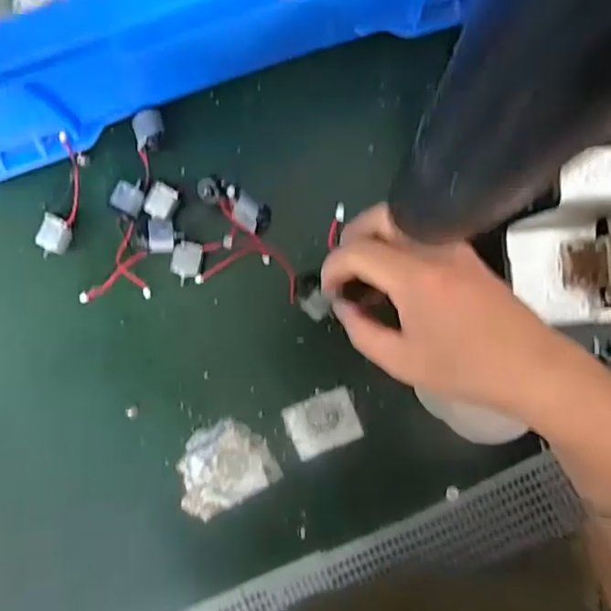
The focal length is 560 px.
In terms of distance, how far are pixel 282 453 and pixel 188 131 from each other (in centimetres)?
22.6

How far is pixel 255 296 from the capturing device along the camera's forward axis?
38.0cm

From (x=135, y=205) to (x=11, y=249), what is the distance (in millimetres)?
93

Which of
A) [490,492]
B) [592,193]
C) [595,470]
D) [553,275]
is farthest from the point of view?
[490,492]

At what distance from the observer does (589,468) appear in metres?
0.262

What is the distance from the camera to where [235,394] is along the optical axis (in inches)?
14.93

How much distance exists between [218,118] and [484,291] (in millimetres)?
222

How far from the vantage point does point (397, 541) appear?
0.366 meters

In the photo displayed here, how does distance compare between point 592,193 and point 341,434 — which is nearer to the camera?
point 592,193

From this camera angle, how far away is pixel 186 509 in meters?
0.378

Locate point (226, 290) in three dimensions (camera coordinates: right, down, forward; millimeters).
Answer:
(-53, -10, 378)

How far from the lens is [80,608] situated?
379 millimetres

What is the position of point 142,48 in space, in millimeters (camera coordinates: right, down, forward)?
(-79, -124, 271)

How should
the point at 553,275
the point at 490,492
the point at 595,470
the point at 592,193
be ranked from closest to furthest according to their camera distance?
the point at 592,193 → the point at 595,470 → the point at 553,275 → the point at 490,492

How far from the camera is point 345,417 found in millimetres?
377

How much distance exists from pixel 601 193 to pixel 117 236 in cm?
28.8

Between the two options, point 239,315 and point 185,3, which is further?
point 239,315

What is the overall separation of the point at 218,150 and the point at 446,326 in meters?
0.214

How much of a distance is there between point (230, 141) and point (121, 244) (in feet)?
0.331

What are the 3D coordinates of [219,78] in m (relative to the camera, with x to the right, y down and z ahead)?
(-0.051, -0.136, 0.335)

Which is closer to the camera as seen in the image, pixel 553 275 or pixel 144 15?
pixel 144 15

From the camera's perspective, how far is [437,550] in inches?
13.84

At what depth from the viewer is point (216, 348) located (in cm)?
37.9
